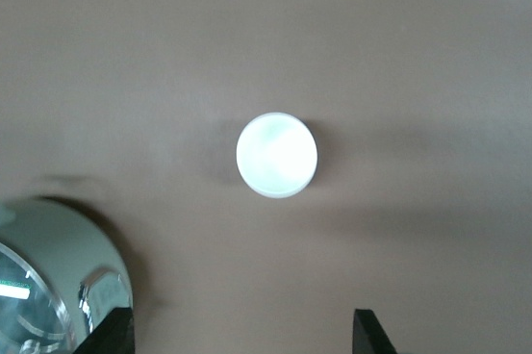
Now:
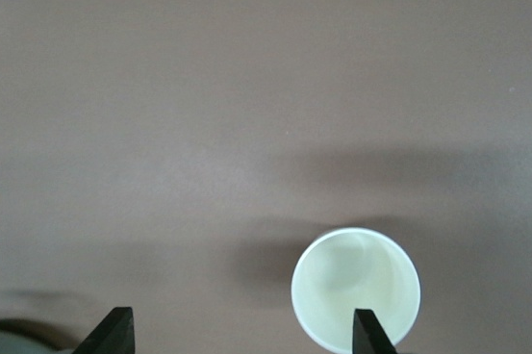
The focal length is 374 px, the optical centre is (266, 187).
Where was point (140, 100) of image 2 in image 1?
[137, 33]
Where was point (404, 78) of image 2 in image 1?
[327, 17]
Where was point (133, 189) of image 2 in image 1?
[133, 100]
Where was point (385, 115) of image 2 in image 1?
[313, 45]
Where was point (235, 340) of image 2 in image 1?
[208, 207]
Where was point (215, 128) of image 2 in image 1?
[192, 54]
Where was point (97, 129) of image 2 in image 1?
[106, 55]
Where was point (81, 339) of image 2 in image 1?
[99, 209]
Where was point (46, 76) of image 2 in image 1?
[66, 14]
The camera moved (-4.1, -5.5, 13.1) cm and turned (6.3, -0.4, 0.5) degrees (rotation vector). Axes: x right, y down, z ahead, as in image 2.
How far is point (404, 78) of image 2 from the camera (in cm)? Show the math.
Same point in image 1: (327, 17)
Lens distortion: small
Without the rotation = (327, 17) rotated by (-6.3, 0.4, -0.5) degrees = (326, 64)
Disparity in x = 326 - 404 = -78 px
Pixels from centre = 326 - 266 = 60 px
Depth = (focal length · move right - pixels from centre · move ahead) / disparity = (374 · (-4.1) - 60 · 13.1) / (-78) = (-1533.4 - 786) / (-78) = -2319.4 / (-78) = 29.7 cm
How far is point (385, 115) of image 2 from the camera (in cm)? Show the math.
Same point in image 1: (313, 45)
Lens distortion: small
Without the rotation = (313, 45) rotated by (-6.3, 0.4, -0.5) degrees = (313, 90)
Disparity in x = 313 - 385 = -72 px
Pixels from centre = 313 - 266 = 47 px
Depth = (focal length · move right - pixels from centre · move ahead) / disparity = (374 · (-4.1) - 47 · 13.1) / (-72) = (-1533.4 - 615.7) / (-72) = -2149.1 / (-72) = 29.8 cm
